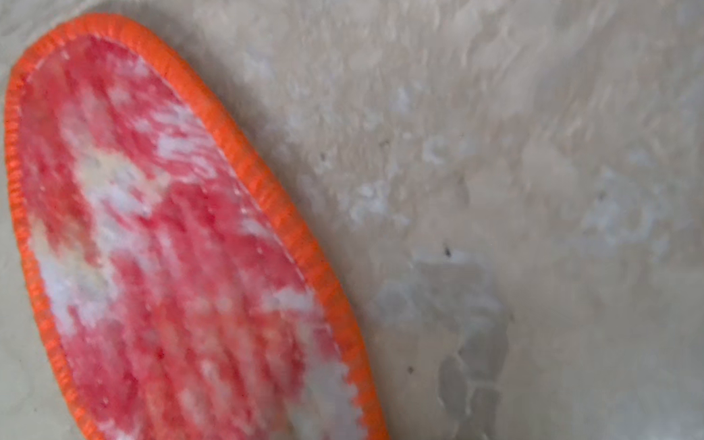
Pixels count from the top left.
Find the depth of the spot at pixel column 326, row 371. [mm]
Around 99 mm.

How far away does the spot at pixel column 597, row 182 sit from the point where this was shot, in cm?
The camera is 9.0 cm from the spot at pixel column 597, row 182.

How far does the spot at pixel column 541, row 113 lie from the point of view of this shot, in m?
Looks like 0.093 m.

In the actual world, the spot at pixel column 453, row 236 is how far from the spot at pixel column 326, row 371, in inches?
I'd say 1.5 in.

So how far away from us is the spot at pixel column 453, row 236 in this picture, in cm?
That's 9.8 cm.

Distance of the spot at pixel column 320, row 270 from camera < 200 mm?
yes

